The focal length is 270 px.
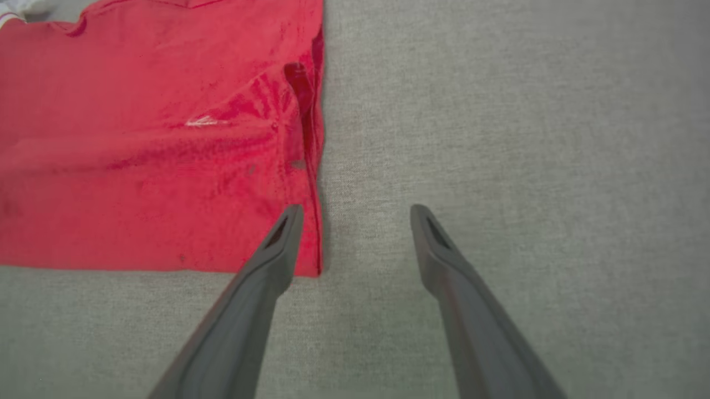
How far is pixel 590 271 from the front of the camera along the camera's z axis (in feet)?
0.418

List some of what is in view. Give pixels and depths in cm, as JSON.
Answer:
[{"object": "garment", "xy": [177, 170], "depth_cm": 16.5}]

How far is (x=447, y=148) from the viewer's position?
151 mm

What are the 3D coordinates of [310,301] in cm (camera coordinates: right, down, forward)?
(-2.3, 5.5, 14.2)

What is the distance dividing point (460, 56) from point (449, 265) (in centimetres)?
14.2

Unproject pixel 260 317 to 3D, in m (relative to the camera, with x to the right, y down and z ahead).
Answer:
(-0.023, 0.031, 0.068)

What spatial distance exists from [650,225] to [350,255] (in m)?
0.152

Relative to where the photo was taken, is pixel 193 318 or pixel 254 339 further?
pixel 193 318

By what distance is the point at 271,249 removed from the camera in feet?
0.273

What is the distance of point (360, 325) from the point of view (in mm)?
137

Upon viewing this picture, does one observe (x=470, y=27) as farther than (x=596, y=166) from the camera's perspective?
Yes

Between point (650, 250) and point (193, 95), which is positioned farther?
point (193, 95)

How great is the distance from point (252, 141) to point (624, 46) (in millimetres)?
233

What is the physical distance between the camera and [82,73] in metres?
0.208

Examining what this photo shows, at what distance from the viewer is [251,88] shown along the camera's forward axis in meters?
0.161

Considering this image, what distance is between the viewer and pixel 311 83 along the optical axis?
0.161 m

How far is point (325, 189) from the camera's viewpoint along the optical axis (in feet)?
0.503

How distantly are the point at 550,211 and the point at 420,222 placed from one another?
87 mm
